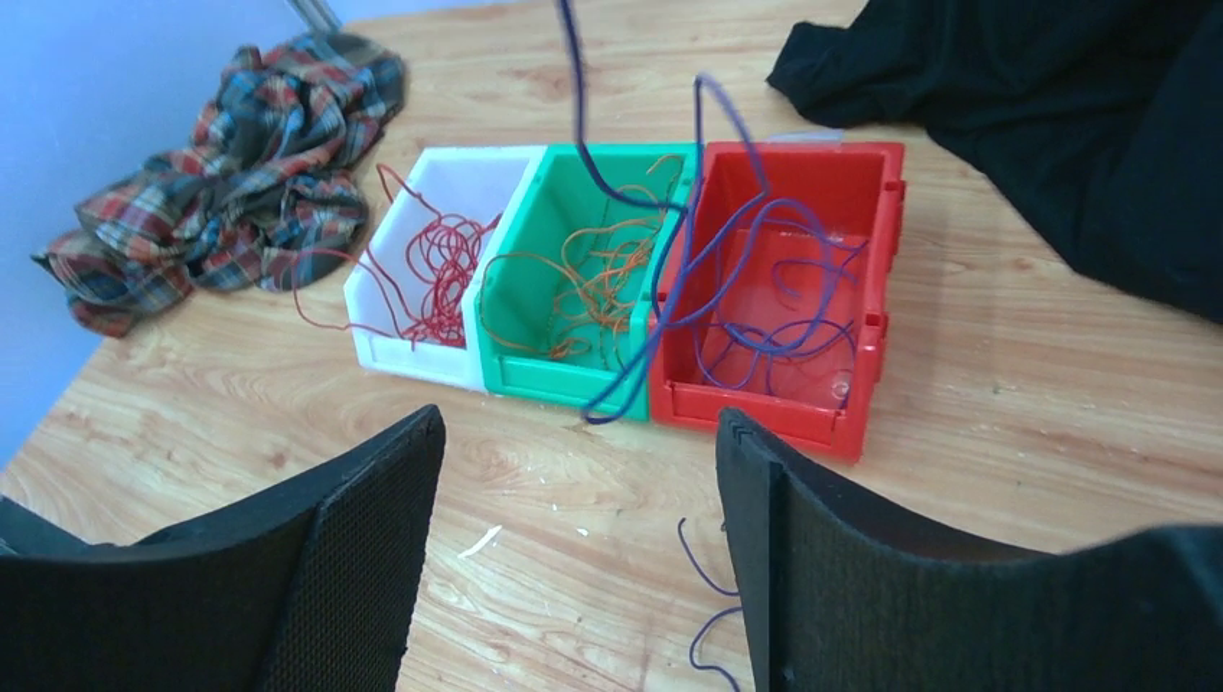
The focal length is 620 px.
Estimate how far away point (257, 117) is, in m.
0.63
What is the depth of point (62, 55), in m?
0.64
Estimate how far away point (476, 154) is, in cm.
48.5
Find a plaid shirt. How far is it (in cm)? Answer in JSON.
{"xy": [240, 201], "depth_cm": 59.1}
